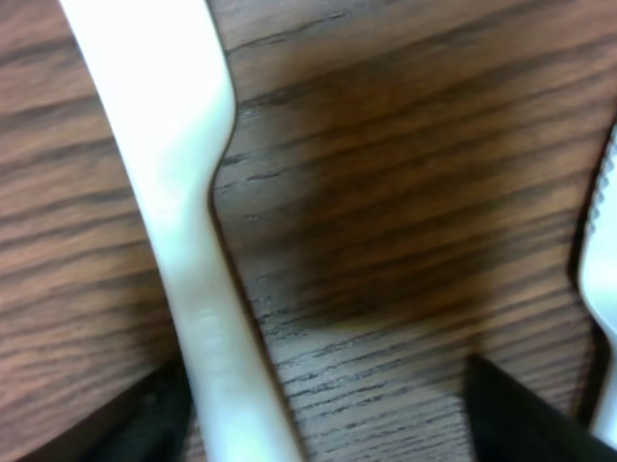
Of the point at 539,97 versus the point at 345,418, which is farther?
the point at 345,418

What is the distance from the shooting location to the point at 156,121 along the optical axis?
0.251ft

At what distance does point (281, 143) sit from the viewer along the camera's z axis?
0.08 m

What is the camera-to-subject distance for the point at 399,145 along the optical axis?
7.8 cm

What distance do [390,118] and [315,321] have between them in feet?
0.15

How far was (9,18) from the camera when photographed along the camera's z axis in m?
0.07

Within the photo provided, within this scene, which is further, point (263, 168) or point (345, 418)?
point (345, 418)

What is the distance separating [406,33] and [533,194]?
39 millimetres

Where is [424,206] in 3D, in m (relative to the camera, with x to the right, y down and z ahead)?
(0.023, -0.005, 0.082)

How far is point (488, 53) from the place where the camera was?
7.2 centimetres

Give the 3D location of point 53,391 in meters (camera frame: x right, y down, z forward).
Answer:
(-0.060, 0.038, 0.100)

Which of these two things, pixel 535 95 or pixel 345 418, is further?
pixel 345 418

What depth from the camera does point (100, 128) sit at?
7.9 cm

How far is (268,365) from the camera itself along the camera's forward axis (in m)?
0.10

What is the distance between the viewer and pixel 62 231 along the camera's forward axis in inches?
3.38

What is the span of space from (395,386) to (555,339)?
0.121 ft

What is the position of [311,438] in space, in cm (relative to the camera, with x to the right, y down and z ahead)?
(0.1, 5.1, 10.3)

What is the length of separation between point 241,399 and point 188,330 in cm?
1.9

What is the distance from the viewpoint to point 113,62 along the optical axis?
74mm

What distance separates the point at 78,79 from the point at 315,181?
46mm

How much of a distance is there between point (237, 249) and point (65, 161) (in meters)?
0.04
